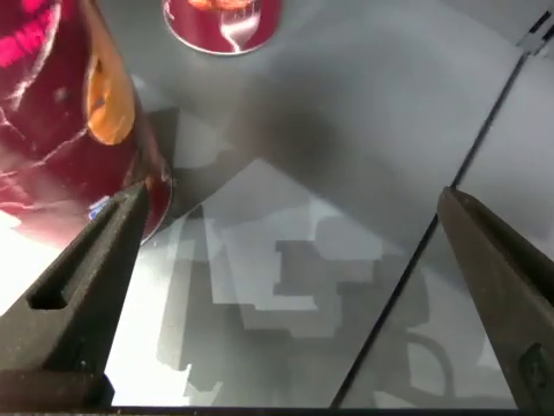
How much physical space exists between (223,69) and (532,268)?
7.42 inches

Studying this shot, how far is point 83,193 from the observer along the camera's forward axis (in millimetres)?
114

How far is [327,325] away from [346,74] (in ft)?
0.478

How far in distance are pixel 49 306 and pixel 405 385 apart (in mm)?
151

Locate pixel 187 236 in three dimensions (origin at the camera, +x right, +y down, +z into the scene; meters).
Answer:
(-0.044, 0.014, 0.183)

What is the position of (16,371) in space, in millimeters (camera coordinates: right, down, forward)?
(-42, 26, 60)

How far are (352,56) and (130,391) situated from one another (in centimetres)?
21.6

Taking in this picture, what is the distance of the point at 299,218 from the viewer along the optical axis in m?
0.192

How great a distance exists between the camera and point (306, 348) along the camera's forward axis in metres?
0.170

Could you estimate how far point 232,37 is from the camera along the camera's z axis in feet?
0.691

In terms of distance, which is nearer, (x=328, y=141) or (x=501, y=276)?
(x=501, y=276)

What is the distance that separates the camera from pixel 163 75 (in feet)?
0.712

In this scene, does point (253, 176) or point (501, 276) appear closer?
point (501, 276)

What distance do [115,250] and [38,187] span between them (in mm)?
30

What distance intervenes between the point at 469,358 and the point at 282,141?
0.141 meters

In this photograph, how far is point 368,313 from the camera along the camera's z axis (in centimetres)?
17.9

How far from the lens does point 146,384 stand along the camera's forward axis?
15.7cm

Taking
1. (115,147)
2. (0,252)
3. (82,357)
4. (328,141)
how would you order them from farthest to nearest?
(328,141), (0,252), (115,147), (82,357)

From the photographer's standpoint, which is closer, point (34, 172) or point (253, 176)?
point (34, 172)

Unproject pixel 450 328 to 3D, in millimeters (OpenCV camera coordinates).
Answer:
(82, 57, 179)

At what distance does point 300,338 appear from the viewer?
171 mm

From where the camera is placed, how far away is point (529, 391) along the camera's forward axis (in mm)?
81

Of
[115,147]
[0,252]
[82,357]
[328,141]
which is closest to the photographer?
[82,357]
